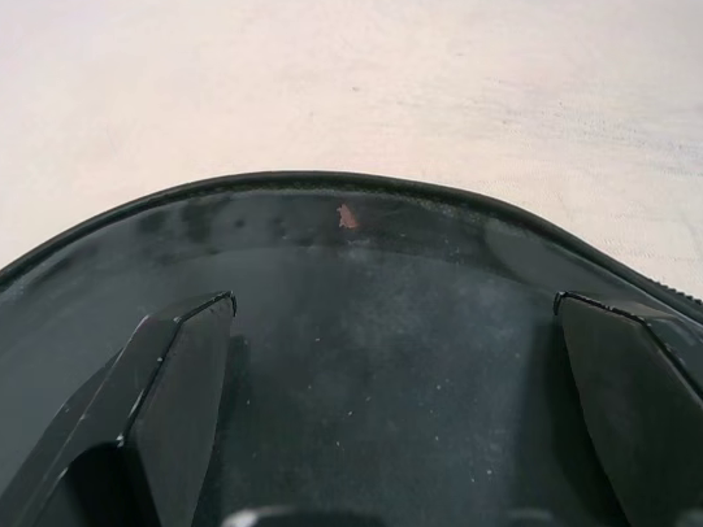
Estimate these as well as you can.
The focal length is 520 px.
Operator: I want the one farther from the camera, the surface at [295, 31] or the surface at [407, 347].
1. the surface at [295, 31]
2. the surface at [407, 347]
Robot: 1
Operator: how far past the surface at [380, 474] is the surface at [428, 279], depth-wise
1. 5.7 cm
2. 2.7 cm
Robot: 2
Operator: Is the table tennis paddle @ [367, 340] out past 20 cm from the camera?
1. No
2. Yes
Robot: 1
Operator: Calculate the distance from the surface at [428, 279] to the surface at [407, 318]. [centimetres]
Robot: 1.1 cm
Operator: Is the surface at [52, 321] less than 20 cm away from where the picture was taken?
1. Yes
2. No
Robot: 1
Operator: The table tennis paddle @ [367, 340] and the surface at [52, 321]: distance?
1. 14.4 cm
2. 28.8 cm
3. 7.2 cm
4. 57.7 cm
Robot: 3
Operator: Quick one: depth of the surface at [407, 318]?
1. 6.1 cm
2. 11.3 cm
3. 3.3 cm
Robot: 2
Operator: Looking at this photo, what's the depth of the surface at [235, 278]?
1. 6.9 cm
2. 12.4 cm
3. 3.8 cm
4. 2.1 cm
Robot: 2
